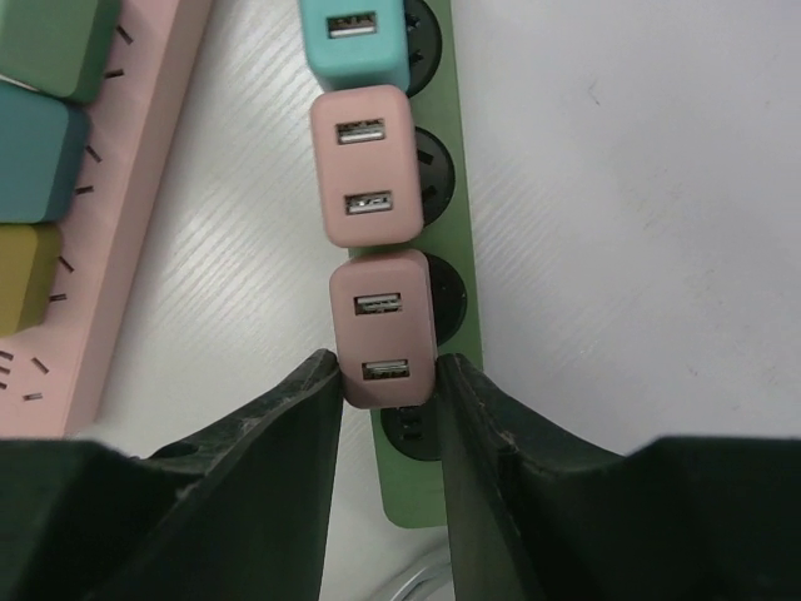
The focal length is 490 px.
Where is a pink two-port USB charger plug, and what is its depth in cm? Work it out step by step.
Pixel: (383, 332)
Endpoints: (336, 336), (433, 325)
Apparent span = sqrt((433 - 336)**2 + (336 - 325)**2) = 98 px
True span ~ 2.6 cm
Distance = focal length * true span / apparent span = 490 * 2.6 / 98 = 13.0 cm
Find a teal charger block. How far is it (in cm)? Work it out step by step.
Pixel: (353, 38)
Endpoints: (304, 46), (408, 46)
Apparent span = 408 - 304 = 104 px
True span ~ 2.6 cm
Distance = focal length * true span / apparent span = 490 * 2.6 / 104 = 12.2 cm
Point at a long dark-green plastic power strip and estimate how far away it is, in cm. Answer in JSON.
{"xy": [417, 490], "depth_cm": 19.4}
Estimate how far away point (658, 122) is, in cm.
19.7
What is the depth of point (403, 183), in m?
0.126
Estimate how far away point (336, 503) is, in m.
0.227
